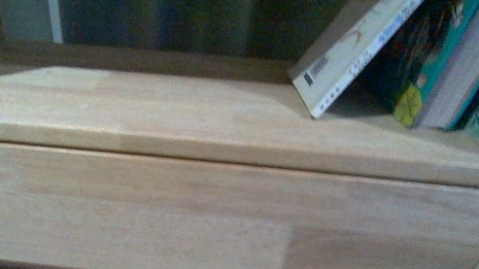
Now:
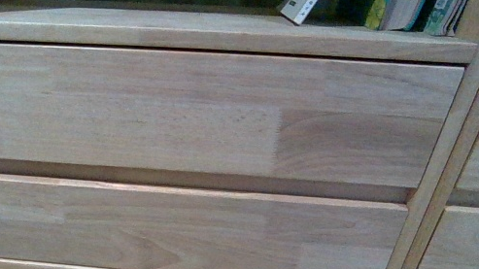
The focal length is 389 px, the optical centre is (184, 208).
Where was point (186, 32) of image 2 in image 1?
[179, 140]
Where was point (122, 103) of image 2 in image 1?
[102, 210]
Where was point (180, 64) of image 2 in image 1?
[171, 174]
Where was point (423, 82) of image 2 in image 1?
[465, 206]
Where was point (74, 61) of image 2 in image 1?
[43, 164]
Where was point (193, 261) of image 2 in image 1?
out of view
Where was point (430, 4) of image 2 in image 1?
[476, 102]
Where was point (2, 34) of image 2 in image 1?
out of view
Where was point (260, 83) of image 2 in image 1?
[268, 198]
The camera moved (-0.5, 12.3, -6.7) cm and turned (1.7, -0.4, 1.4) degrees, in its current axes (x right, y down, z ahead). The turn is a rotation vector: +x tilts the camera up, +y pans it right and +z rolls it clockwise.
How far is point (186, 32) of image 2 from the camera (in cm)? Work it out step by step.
Match in image 1: (179, 140)
Lens distortion: small
Without the rotation = (179, 140) rotated by (-1.7, 0.4, -1.4) degrees = (180, 152)
Shift in y = 152 - 32 = 120 px
Pixels from centre = 152 - 208 = -56 px
Depth = (focal length · move down - pixels from centre · move ahead) / shift = (389 · 12.3 - (-56) · (-6.7)) / 120 = (4784.7 - 375.2) / 120 = 4409.5 / 120 = 36.7 cm
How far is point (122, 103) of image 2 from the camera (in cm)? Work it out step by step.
Match in image 1: (102, 210)
Lens distortion: small
Without the rotation = (102, 210) rotated by (-1.7, 0.4, -1.4) degrees = (105, 224)
Shift in y = 224 - 103 = 121 px
Pixels from centre = 224 - 208 = 16 px
Depth = (focal length · move down - pixels from centre · move ahead) / shift = (389 · 12.3 - 16 · (-6.7)) / 121 = (4784.7 - (-107.2)) / 121 = 4891.9 / 121 = 40.4 cm
